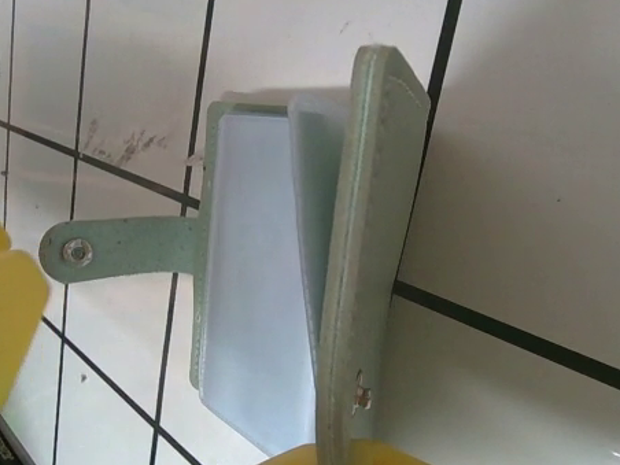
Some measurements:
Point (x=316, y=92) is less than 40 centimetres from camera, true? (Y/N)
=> Y
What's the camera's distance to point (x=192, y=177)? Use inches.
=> Roughly 8.2 inches
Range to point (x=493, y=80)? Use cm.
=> Roughly 12.4 centimetres
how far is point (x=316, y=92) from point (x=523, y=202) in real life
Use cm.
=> Roughly 7.2 centimetres
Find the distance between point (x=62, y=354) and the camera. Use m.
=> Roughly 0.300 metres
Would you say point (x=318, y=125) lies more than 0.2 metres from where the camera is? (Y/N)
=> N
